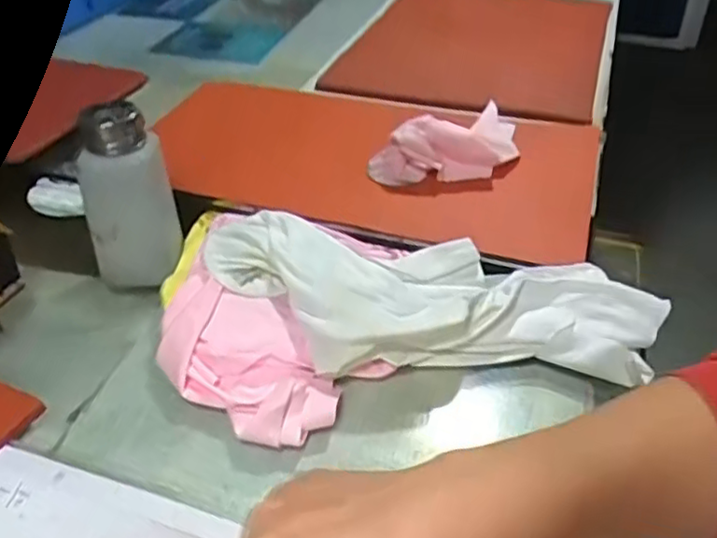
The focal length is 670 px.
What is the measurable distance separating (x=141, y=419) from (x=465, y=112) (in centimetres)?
43.6

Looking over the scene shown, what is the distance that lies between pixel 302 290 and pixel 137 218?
12.4cm

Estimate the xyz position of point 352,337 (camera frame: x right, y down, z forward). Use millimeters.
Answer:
(-4, 42, 405)

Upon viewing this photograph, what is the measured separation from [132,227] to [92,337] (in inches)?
3.22

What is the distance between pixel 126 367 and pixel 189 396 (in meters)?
0.063

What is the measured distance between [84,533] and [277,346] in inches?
5.79

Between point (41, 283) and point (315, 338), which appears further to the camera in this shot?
point (41, 283)

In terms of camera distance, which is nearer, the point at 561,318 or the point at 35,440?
the point at 35,440

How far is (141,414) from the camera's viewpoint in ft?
1.327

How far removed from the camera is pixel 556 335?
16.80 inches

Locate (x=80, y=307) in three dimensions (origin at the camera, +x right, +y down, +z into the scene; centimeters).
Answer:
(-20.3, 2.8, 48.9)

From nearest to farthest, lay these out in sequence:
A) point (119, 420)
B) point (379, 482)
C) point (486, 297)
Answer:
point (379, 482) < point (119, 420) < point (486, 297)

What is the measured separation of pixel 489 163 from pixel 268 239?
0.668ft

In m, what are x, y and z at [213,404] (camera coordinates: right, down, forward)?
(-0.087, 0.081, 0.399)

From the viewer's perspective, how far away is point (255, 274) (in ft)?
1.524

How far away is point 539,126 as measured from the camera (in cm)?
64.6

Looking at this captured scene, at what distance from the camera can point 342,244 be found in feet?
1.594

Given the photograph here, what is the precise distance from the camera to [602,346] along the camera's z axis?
421 mm

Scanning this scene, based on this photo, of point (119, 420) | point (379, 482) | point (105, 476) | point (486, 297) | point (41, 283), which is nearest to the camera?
point (379, 482)

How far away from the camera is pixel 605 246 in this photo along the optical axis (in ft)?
1.814

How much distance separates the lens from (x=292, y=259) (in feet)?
1.506

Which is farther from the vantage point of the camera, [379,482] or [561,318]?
[561,318]

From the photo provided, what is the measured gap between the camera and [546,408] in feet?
1.367
